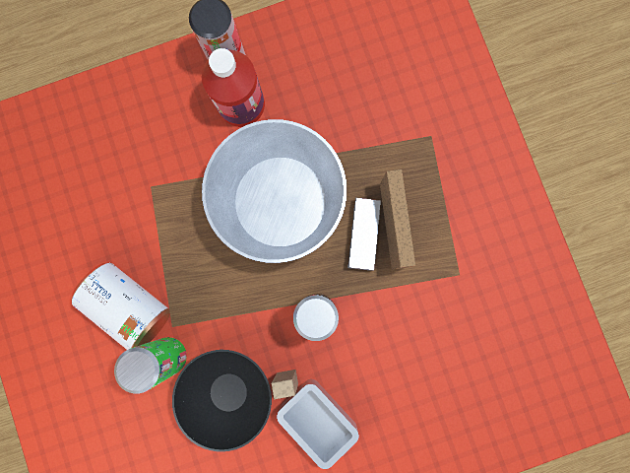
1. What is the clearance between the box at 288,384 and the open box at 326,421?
0.004 meters
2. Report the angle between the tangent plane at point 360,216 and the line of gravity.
90°
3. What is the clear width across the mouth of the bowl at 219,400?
0.124 meters
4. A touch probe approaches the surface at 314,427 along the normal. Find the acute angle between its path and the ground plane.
90°
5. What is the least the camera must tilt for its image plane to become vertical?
85°
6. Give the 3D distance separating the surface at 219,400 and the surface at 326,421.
0.151 meters
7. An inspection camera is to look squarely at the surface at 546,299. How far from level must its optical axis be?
90°
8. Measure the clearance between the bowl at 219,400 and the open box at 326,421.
0.013 meters
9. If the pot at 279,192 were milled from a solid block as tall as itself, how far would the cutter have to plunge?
0.094 meters
